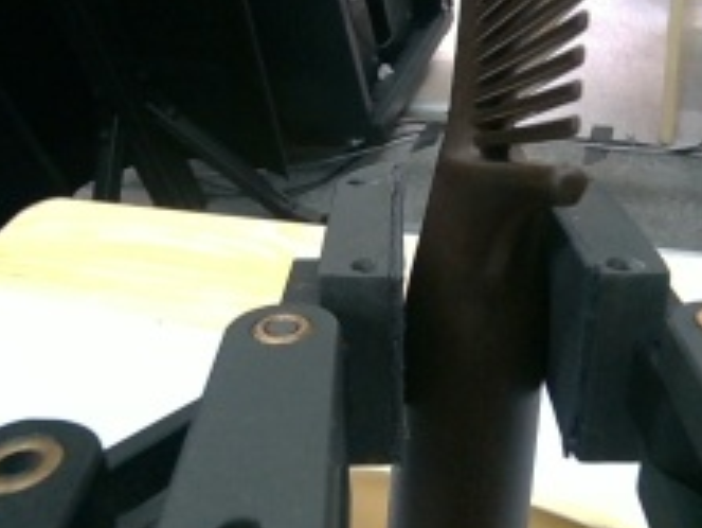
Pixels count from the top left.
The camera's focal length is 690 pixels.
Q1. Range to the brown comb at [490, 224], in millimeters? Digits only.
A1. 88

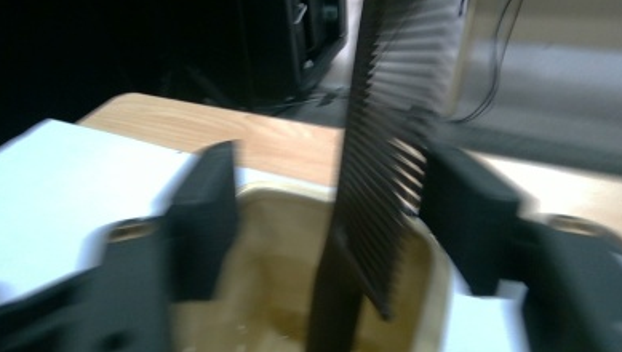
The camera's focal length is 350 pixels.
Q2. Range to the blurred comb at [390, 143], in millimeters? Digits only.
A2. 79

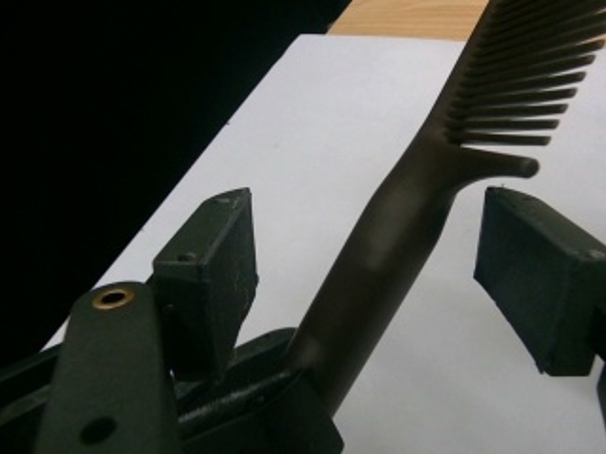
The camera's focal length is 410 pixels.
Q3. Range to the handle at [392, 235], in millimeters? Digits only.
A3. 97

